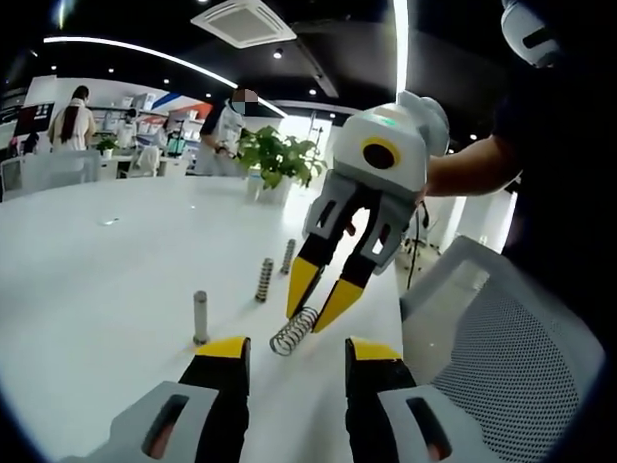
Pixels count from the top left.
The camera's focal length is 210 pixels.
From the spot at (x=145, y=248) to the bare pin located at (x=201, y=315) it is 0.23 m.
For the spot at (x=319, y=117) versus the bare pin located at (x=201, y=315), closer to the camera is the bare pin located at (x=201, y=315).
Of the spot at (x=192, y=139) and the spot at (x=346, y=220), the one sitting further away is the spot at (x=192, y=139).
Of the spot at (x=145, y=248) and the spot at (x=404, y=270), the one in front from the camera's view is the spot at (x=145, y=248).
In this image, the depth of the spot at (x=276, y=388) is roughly 0.14 m.
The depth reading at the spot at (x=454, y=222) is 4.03 m.
